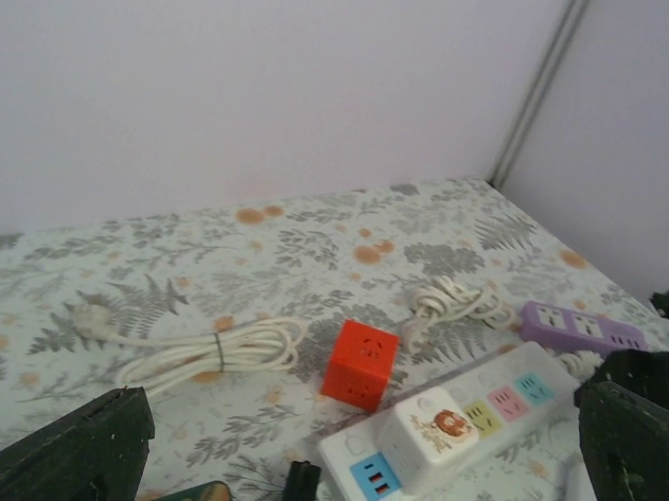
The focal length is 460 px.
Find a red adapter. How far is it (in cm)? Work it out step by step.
Location: (362, 362)
Edges: (348, 402), (373, 327)
Span in pixels = √((373 − 348)² + (402 − 327)²) = 79 px
Actual span ≈ 7.8 cm
Distance = focal length × actual span ÷ span in pixels = 460 × 7.8 ÷ 79 = 45.4 cm
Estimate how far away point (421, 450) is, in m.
0.344
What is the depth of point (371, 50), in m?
0.634
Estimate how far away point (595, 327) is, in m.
0.591
